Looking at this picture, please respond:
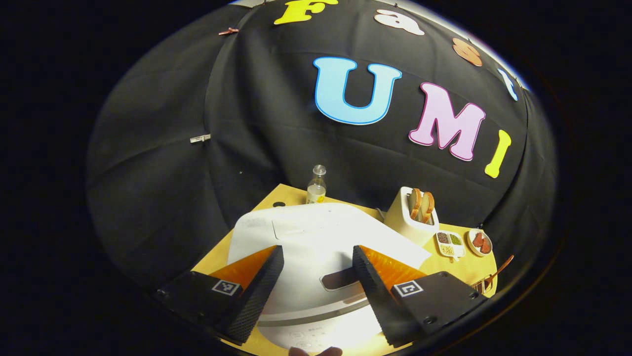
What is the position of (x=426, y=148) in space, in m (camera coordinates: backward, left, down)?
(-0.506, -0.440, -0.148)

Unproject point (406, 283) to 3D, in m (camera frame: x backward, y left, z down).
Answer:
(-0.067, -0.057, 0.073)

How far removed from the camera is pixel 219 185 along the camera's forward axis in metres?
0.777

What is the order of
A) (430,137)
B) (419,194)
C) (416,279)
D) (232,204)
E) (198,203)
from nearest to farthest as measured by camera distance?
(416,279), (419,194), (430,137), (198,203), (232,204)

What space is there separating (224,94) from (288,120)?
372 mm

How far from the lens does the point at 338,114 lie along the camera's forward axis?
1.775 ft

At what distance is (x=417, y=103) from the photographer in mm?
437

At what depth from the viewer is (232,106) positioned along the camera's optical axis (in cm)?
58.6

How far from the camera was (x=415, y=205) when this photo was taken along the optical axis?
0.341 metres

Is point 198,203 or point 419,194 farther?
point 198,203

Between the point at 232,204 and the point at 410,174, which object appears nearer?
the point at 410,174

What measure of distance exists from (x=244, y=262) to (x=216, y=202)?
2.934 feet

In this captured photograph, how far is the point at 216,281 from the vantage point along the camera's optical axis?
66 mm

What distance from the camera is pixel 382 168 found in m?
0.611

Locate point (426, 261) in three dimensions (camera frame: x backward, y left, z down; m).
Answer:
(-0.366, -0.368, 0.307)

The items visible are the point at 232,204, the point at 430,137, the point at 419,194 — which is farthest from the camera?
the point at 232,204

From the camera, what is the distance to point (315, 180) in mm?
498

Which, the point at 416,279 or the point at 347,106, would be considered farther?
the point at 347,106

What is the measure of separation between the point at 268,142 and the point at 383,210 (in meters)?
0.648

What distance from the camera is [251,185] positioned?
82.4cm

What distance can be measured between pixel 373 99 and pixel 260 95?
17.87 inches

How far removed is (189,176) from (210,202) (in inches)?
9.26

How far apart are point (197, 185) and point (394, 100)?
99.5 centimetres
